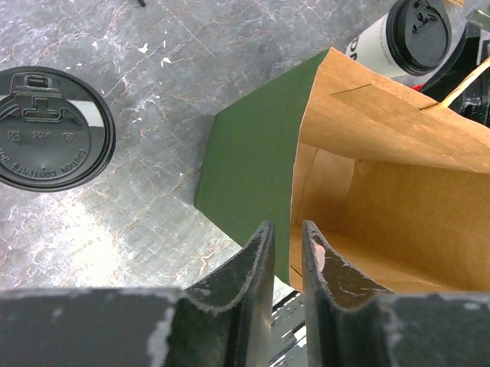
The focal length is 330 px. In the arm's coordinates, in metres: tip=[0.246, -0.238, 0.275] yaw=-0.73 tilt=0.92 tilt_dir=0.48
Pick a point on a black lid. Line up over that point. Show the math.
Black lid: at (37, 118)
Spot straight below the gripper: (203, 195)
Gap right in the picture: about -0.123 m
Gap up in the picture: about 0.063 m
Picture right, in the arm's axes = (cos(yaw), sin(yaw)) = (cos(-0.73), sin(-0.73)) = (0.745, -0.667)
Picture up, in the arm's axes = (-sin(yaw), cos(yaw)) = (0.667, 0.745)
Move = gap right * picture right + gap up * picture up = -0.123 * (0.745, -0.667) + 0.063 * (0.667, 0.745) = (-0.050, 0.129) m
Target = tip + move = (0.246, -0.238) + (-0.050, 0.129) = (0.196, -0.109) m
Distance to move = sqrt((-0.050)^2 + 0.129^2) = 0.138 m
Lined up already (within 0.02 m)? 0.138 >= 0.02, so no
